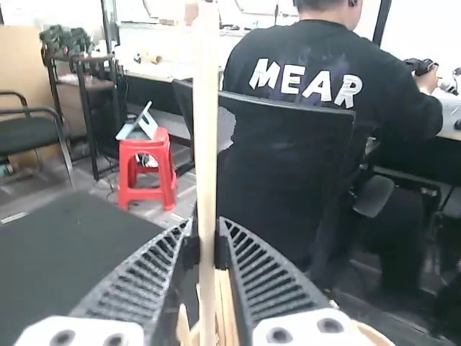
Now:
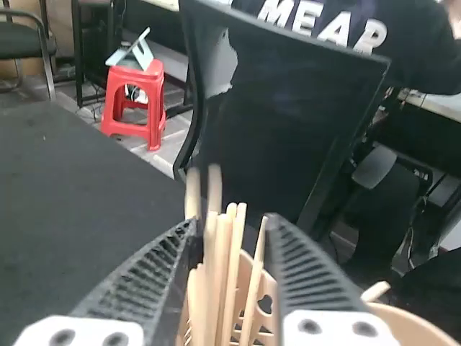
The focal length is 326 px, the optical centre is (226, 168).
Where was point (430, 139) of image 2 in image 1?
[427, 157]
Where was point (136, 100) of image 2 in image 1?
[147, 165]
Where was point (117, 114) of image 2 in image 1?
[131, 182]
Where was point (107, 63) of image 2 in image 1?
[117, 137]
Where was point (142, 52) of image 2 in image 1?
[148, 123]
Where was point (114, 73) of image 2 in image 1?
[125, 145]
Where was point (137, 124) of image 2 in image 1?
[151, 187]
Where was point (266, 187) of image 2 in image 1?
[275, 231]
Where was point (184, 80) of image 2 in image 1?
[188, 138]
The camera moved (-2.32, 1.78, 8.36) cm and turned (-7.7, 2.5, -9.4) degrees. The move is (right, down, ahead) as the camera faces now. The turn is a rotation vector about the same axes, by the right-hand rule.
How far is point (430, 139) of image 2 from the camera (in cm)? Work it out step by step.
In image 1: (427, 157)
Lens distortion: small
Without the rotation = (427, 157) rotated by (7.7, -2.5, 9.4) degrees = (412, 145)
Shift in x = 412 - 430 = -18 px
Pixels from centre = 412 - 226 = 186 px
Depth = (focal length * move right - pixels from centre * move ahead) / shift = (326 * (-2.32) - 186 * 8.36) / (-18) = (-756.32 - 1554.96) / (-18) = -2311.28 / (-18) = 128.4 cm
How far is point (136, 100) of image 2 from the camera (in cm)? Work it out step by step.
In image 1: (147, 165)
Lens distortion: small
Without the rotation = (147, 165) rotated by (7.7, -2.5, 9.4) degrees = (136, 106)
Shift in y = 106 - 100 = 6 px, too small to triangulate
Estimated depth: about 182.6 cm
